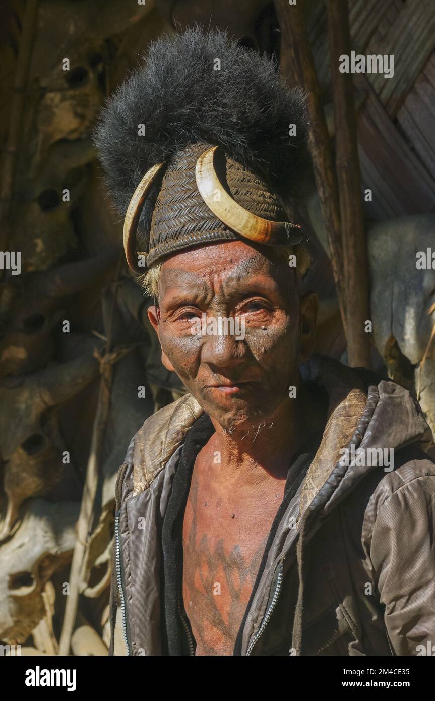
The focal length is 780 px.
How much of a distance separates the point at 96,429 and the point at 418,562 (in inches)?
88.6

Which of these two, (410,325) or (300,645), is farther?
(410,325)

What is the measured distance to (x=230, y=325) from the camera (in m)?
1.46

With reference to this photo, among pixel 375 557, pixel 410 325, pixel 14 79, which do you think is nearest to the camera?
pixel 375 557

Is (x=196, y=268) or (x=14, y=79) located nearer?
(x=196, y=268)

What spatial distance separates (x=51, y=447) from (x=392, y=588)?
7.72ft

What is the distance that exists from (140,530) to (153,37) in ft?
7.60

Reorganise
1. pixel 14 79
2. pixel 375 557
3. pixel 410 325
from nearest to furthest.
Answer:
pixel 375 557 < pixel 410 325 < pixel 14 79

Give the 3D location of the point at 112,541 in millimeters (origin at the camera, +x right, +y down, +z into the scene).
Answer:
(-444, 809, 3312)

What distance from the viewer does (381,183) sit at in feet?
9.40

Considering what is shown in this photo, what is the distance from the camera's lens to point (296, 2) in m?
2.54

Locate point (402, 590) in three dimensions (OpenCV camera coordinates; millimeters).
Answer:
(325, 422, 1376)

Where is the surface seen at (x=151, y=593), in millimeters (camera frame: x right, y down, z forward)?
(-142, 527, 1700)

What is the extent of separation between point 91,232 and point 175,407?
72.1 inches

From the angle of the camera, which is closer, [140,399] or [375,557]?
[375,557]

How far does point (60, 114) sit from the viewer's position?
11.0 ft

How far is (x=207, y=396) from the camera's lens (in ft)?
4.97

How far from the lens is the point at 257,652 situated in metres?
1.49

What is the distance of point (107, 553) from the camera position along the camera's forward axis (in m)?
3.33

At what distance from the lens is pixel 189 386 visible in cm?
156

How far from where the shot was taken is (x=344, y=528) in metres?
1.46

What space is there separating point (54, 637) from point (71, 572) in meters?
0.31

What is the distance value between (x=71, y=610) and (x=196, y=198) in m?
2.40
